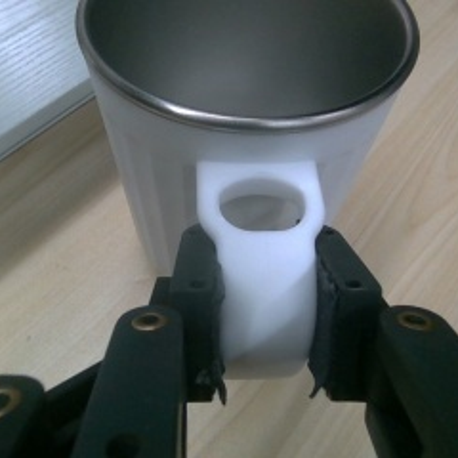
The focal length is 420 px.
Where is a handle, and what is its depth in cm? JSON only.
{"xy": [270, 283], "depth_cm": 8.1}
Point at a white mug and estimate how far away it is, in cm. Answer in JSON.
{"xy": [207, 155], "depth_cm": 9.2}
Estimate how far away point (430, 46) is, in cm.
26.4
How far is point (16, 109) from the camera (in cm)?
20.0
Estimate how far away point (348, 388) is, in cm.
7.8
